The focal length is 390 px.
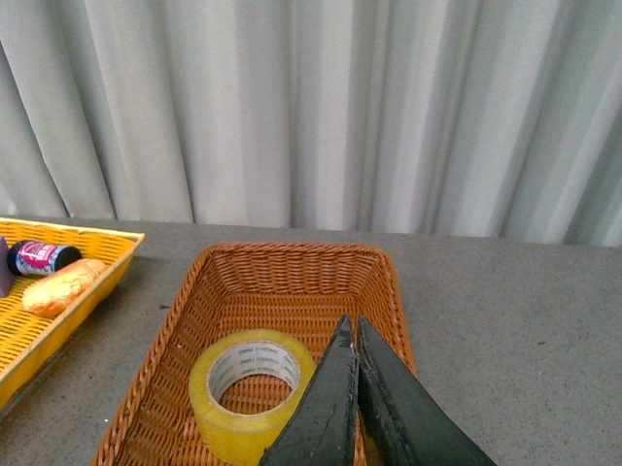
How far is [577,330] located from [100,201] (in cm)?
74.3

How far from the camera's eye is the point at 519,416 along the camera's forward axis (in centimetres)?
37.0

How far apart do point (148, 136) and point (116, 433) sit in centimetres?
43.6

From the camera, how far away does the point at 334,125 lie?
580 mm

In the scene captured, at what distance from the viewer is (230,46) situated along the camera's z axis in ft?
1.686

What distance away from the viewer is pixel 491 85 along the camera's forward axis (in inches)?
21.68

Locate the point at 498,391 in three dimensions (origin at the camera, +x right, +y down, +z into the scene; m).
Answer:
(0.191, 0.158, 0.394)

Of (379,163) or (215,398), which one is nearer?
(215,398)

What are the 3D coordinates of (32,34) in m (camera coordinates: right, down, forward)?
(-0.373, -0.272, 0.512)

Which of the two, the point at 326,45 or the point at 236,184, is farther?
the point at 236,184

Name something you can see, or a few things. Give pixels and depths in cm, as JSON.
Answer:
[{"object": "brown wicker basket", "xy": [394, 292], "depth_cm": 42.5}, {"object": "tape", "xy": [251, 391], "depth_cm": 38.2}]

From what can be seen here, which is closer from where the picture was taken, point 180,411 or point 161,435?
point 161,435

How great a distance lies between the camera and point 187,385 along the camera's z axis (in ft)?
1.221

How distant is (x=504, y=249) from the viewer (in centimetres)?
62.7

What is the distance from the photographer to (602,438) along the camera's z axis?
35.3 cm

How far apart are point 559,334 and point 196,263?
0.446 m

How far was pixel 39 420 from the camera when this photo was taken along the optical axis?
0.362 m

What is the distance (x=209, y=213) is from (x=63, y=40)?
1.062 ft
